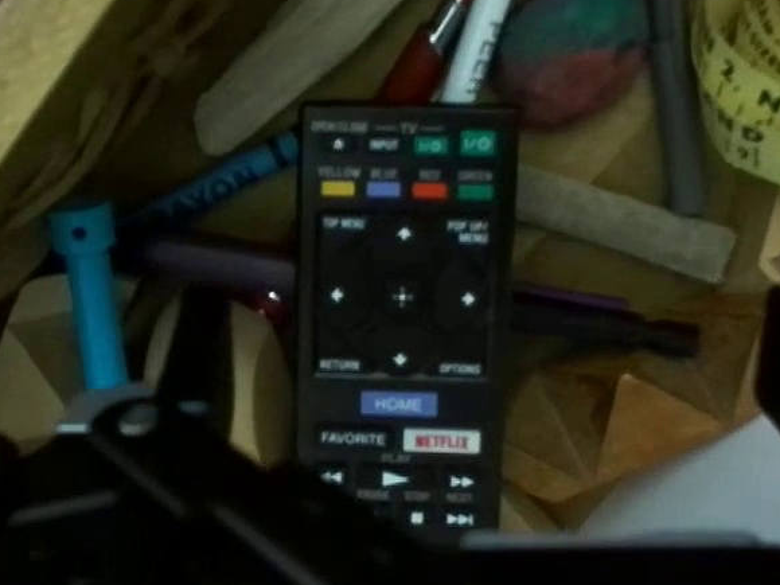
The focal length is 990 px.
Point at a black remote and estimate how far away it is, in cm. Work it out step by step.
Location: (408, 172)
Edges: (298, 320), (505, 324)
Size in pixels = sqrt((505 - 298)**2 + (324 - 320)**2) = 207 px
Real size ~ 4.5 cm
Distance = focal length * real size / size in pixels = 990 * 4.5 / 207 = 21.5 cm
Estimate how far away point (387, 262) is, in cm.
21.1
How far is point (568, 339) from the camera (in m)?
0.246
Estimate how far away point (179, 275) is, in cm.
24.3
